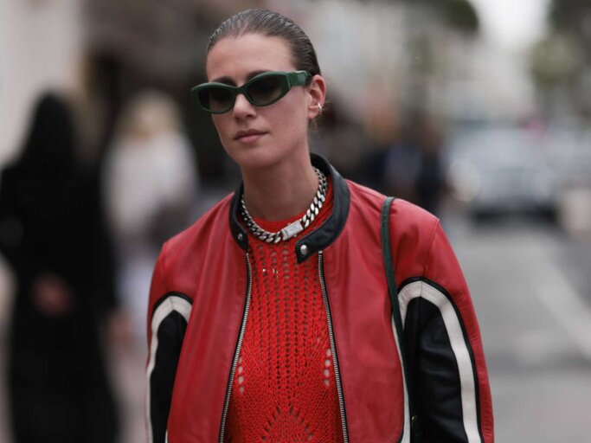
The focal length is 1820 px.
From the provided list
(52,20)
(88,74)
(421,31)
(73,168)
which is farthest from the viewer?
(421,31)

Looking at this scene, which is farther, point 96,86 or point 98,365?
point 96,86

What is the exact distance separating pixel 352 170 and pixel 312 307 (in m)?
16.4

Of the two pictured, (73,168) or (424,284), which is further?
(73,168)

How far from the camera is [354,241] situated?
12.5ft

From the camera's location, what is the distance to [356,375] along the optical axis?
3.60 metres

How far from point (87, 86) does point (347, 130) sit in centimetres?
2850

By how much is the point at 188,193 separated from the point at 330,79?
11.5 metres

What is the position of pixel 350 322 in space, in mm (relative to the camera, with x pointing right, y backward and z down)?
(110, -3661, 203)

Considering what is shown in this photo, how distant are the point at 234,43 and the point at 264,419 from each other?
2.54ft

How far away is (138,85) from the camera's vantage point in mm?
30475

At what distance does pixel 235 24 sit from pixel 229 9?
28591 mm

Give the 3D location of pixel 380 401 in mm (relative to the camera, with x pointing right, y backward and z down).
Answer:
(169, -3633, 358)

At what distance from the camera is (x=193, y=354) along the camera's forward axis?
3809mm

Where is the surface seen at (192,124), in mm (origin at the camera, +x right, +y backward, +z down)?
(-1832, -32389, -1732)

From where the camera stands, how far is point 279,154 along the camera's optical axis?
3727 mm

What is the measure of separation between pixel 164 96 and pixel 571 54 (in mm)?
21633

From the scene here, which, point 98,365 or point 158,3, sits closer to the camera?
point 98,365

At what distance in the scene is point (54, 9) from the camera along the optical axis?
18121 millimetres

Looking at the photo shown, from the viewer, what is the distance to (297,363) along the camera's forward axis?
373cm

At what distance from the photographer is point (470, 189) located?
36.0m

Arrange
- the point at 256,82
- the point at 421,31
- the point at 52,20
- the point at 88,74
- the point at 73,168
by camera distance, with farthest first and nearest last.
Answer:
the point at 421,31
the point at 88,74
the point at 52,20
the point at 73,168
the point at 256,82

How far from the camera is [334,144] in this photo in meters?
23.9
